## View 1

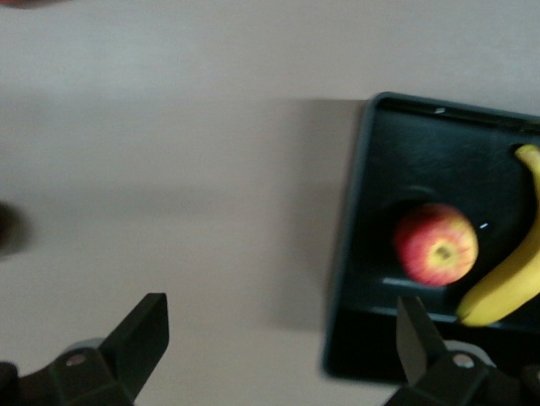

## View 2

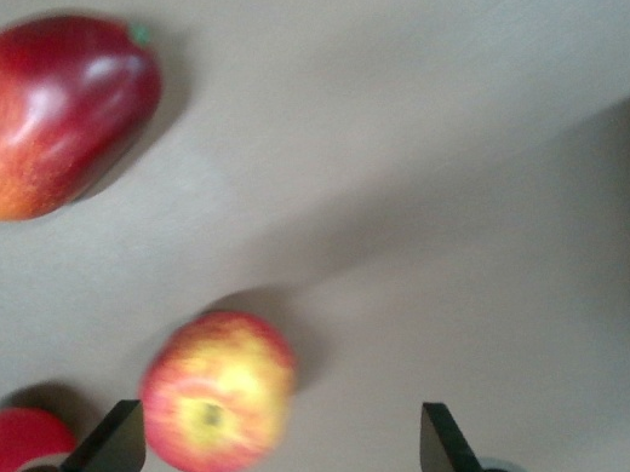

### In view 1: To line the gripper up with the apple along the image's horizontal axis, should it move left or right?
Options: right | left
right

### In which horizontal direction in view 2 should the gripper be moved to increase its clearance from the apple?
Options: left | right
right

